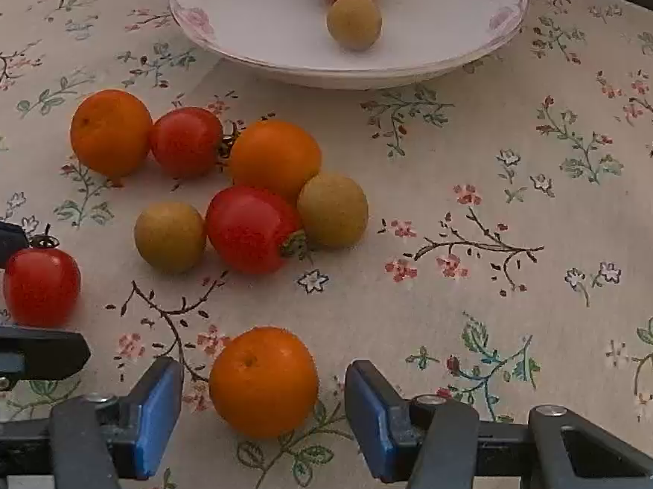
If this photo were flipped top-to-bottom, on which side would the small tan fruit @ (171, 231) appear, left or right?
left
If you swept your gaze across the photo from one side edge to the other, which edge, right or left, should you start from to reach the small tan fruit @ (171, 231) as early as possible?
left
